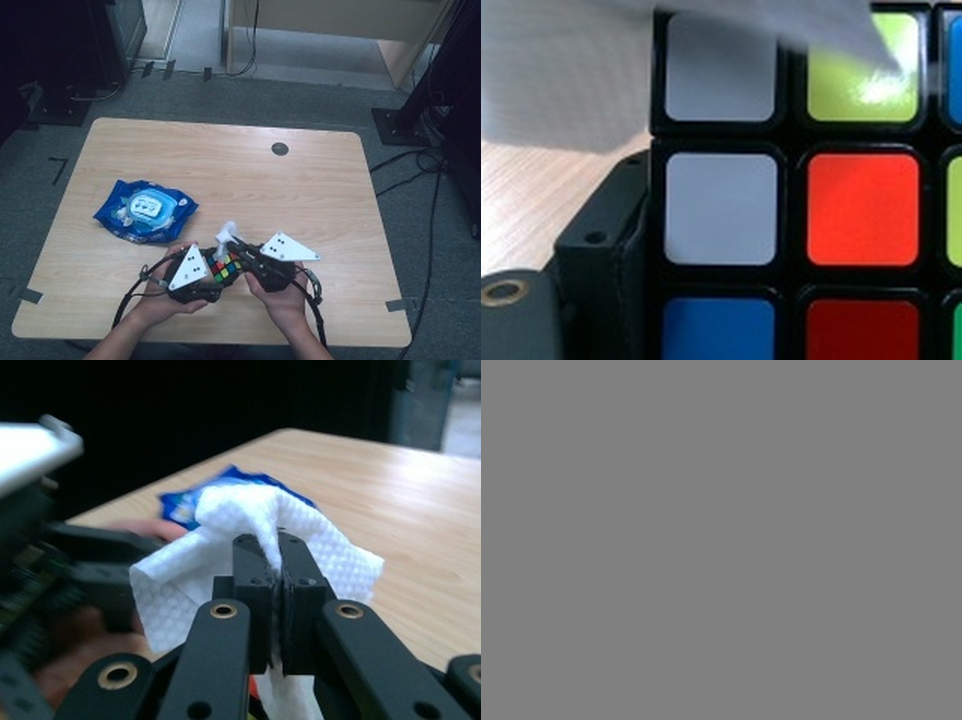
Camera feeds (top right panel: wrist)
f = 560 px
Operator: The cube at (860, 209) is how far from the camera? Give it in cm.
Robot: About 8.0cm
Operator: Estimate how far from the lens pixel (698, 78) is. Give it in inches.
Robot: About 3.4in
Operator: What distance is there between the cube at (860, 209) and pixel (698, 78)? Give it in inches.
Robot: About 1.2in
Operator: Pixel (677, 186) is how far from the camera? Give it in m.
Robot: About 0.084m
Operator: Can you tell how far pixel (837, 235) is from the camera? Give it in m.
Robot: About 0.080m
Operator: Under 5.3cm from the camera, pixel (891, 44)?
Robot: No
